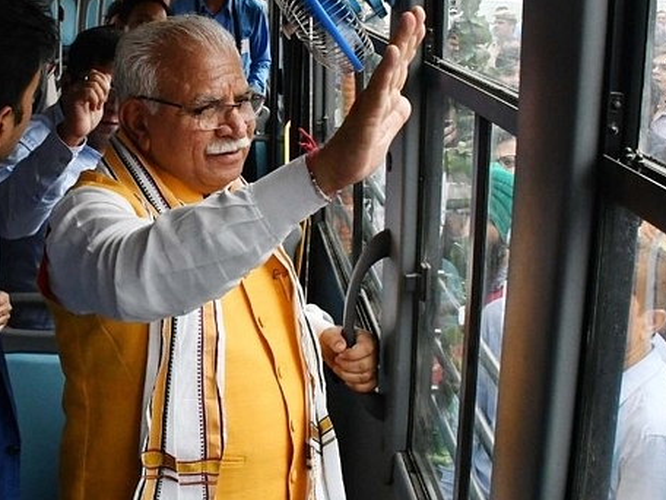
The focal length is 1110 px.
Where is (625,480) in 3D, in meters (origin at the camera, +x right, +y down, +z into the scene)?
(0.33, 0.26, 1.28)

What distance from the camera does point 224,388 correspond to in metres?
1.68

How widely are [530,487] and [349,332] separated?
94cm

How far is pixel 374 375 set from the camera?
2.37 m

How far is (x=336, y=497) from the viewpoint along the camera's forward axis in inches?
75.8

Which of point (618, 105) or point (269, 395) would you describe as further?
point (269, 395)

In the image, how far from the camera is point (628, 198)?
3.71ft

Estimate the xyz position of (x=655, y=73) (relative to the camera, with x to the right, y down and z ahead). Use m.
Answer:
(0.33, -0.18, 1.14)

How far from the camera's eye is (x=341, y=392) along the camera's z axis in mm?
3650

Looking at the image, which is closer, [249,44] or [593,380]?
[593,380]

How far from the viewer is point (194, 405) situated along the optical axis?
1641mm

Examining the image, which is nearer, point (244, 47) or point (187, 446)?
point (187, 446)

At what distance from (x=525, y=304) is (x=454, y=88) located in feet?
2.19

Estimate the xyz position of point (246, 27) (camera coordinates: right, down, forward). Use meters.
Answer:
(-0.44, -1.12, 5.55)

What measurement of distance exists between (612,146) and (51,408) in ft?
5.21

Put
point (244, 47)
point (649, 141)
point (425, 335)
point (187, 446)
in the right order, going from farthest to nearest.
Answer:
1. point (244, 47)
2. point (425, 335)
3. point (187, 446)
4. point (649, 141)

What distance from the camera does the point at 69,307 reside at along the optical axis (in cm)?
148

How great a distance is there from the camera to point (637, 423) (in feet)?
4.08

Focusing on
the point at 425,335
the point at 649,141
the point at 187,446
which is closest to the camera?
the point at 649,141

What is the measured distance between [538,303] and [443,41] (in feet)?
3.12

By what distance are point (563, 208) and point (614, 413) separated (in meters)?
0.25

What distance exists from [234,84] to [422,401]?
111cm

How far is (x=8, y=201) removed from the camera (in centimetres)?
257
